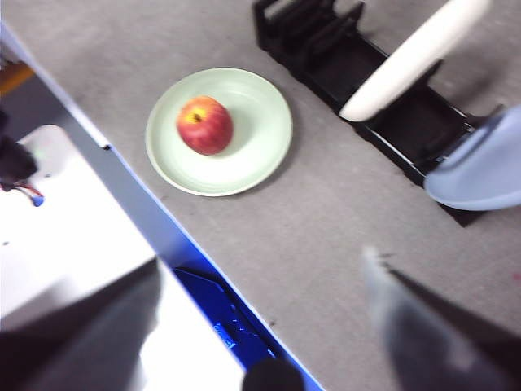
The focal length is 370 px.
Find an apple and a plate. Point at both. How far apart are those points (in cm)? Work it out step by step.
Apple: pixel (205, 125), depth ≈ 46.0 cm
Plate: pixel (261, 123), depth ≈ 52.7 cm
Gap in the image plane ≈ 7.1 cm
Depth gap = 52.7 − 46.0 = 6.7 cm
Straight-line distance = √(gap in the image plane² + depth gap²) = √(7.1² + 6.7²) = 9.8 cm
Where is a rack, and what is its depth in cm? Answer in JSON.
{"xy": [359, 77], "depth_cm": 53.7}
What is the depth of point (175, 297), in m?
0.453
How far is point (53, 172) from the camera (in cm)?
52.4
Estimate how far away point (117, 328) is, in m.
0.094
